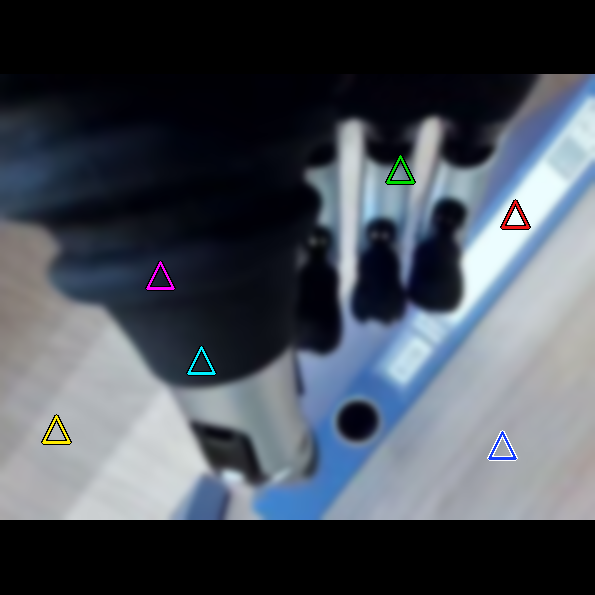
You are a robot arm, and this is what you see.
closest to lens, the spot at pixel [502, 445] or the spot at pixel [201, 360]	The spot at pixel [201, 360].
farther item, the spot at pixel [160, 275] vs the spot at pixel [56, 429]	The spot at pixel [56, 429].
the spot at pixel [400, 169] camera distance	126 mm.
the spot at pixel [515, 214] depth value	203 mm.
